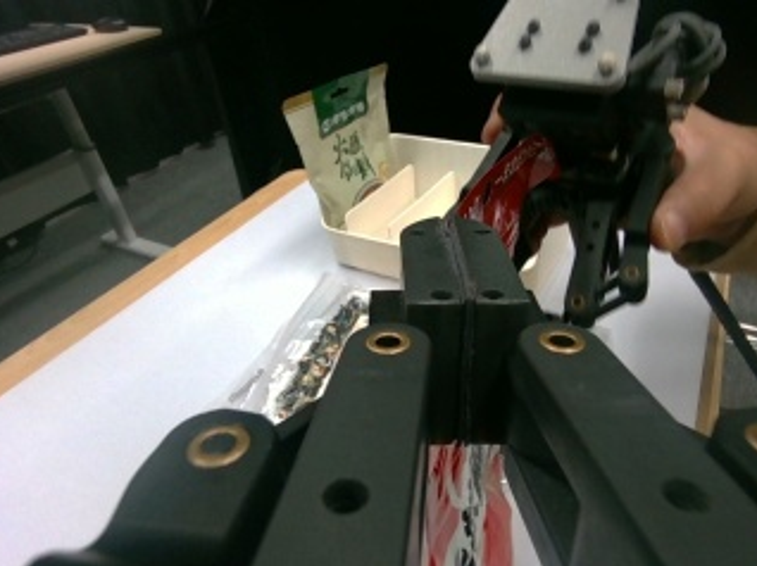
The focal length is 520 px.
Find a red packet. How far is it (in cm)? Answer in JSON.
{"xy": [532, 160], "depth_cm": 21.6}
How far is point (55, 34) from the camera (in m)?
1.254
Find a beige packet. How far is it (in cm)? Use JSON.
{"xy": [336, 112], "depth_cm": 49.5}
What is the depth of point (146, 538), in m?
0.048
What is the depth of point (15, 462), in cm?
37.3
